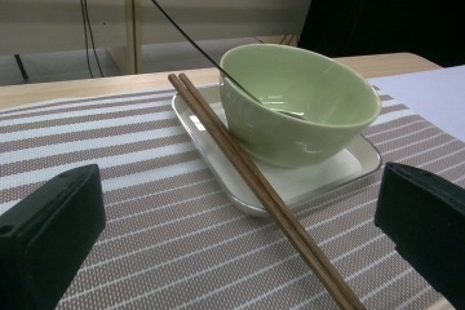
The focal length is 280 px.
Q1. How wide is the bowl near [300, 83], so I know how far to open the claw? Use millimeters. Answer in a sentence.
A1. To fit around the bowl near [300, 83], the fingers should spread 111 millimeters.

